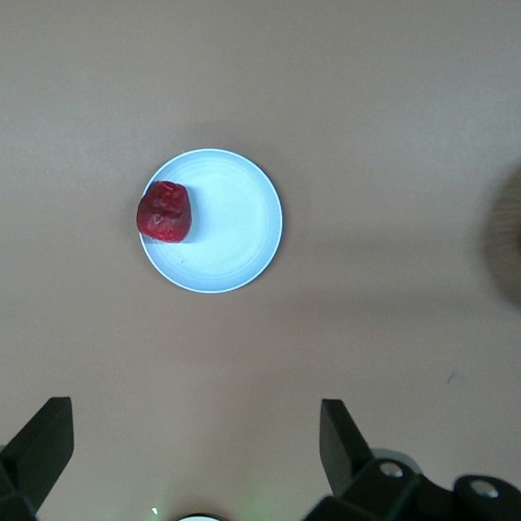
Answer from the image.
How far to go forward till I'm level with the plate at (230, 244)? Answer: Around 43.9 cm to go.
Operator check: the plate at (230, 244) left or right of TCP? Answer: Should be right.
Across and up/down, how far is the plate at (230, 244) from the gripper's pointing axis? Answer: Move 2.1 cm to the right and 5.3 cm up.
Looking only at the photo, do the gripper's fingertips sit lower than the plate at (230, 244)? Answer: Yes.
